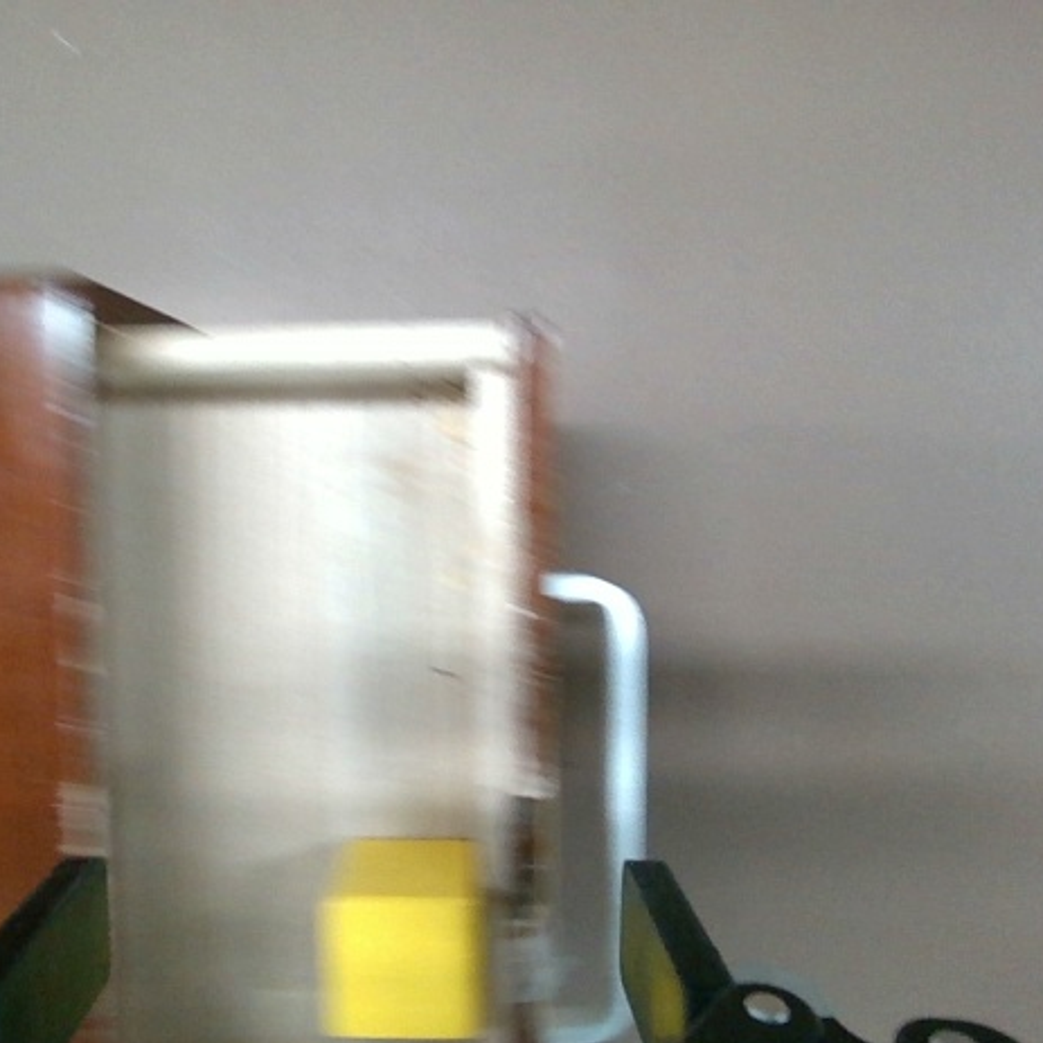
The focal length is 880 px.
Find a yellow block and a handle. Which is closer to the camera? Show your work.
Yellow block: pixel (402, 911), depth ≈ 28.0 cm
Handle: pixel (622, 805), depth ≈ 44.3 cm
Comparison: 28.0 < 44.3
Closer to the camera: yellow block
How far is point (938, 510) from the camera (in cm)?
41.9
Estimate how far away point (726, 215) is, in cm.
41.5
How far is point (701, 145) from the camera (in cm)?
41.3
